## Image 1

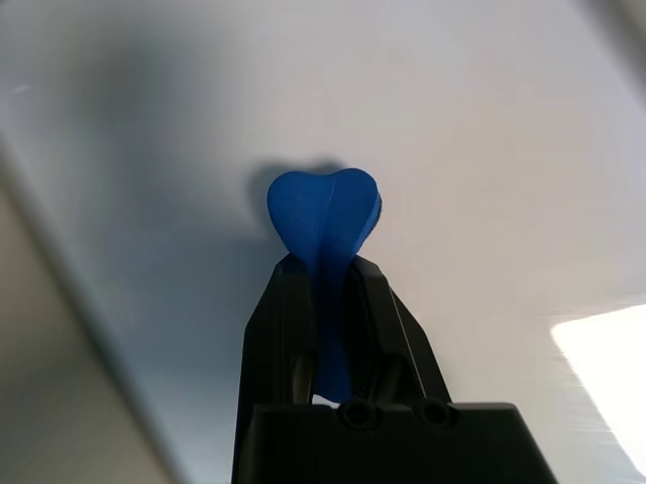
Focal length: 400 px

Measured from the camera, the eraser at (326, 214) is 12.8 cm away.
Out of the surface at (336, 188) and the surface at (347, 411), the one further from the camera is the surface at (336, 188).
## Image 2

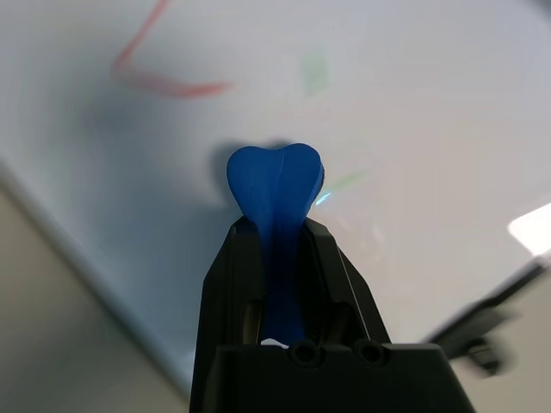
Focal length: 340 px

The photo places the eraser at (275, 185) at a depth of 12.8 cm.
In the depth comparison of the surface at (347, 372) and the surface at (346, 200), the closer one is the surface at (347, 372).
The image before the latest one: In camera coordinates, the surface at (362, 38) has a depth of 13.3 cm.
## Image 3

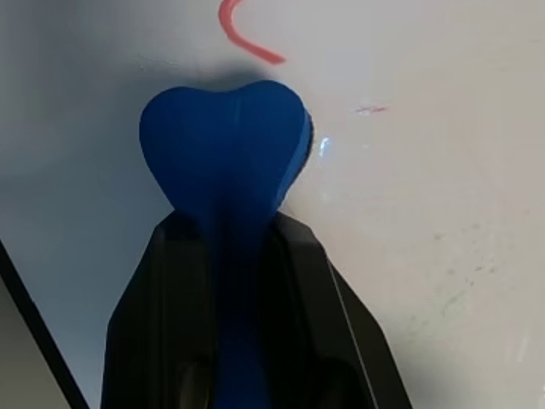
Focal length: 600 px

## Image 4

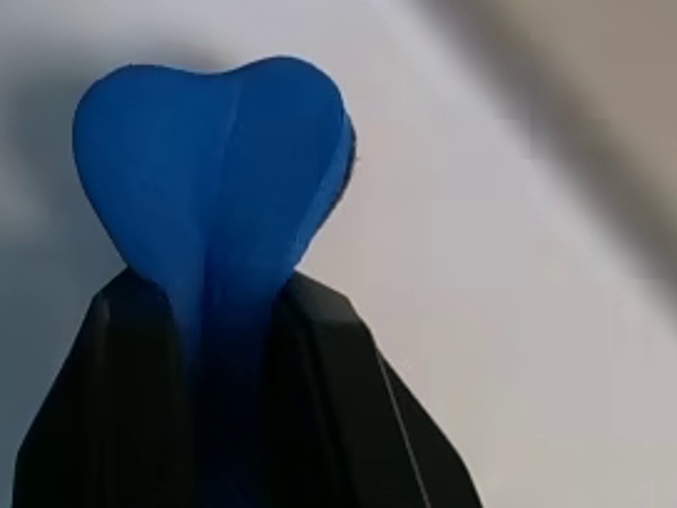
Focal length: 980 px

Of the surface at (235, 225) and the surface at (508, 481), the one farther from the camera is the surface at (508, 481).
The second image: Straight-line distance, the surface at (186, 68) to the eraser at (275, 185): 7.7 cm.
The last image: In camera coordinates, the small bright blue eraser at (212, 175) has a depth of 12.9 cm.
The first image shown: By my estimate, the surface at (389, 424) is 6.5 cm from the camera.
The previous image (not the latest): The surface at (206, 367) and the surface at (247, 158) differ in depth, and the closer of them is the surface at (206, 367).
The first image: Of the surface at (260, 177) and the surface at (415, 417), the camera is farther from the surface at (260, 177).
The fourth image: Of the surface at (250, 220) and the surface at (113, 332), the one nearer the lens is the surface at (113, 332).
